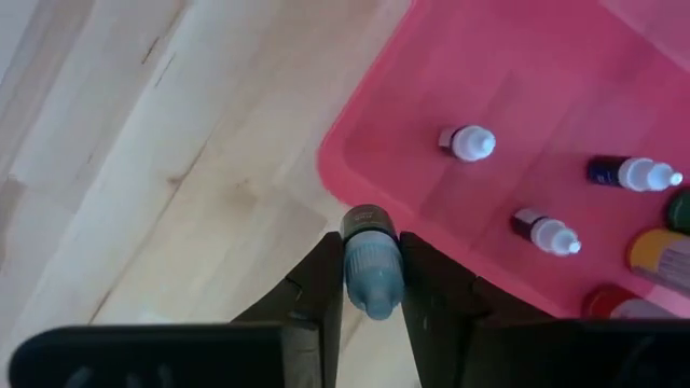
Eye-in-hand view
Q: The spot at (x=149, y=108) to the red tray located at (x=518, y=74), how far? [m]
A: 0.221
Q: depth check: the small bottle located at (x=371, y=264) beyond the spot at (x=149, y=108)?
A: No.
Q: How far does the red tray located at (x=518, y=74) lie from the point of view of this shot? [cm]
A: 21.1
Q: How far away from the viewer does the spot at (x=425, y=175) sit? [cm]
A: 21.8
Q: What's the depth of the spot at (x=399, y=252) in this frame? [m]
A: 0.096
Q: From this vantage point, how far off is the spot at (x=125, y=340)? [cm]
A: 3.5
